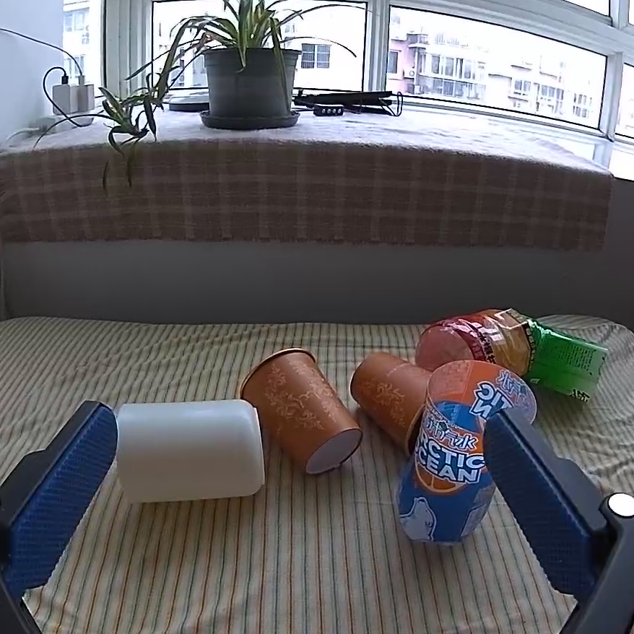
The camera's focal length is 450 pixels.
I'm curious how long the orange cup at x=295, y=401 is. about 10.0 cm
Which sits further from the lens, the orange cup at x=295, y=401 or the white cup at x=175, y=450? the orange cup
How wide must the gripper open to fit around the orange cup at x=295, y=401? about 5.7 cm
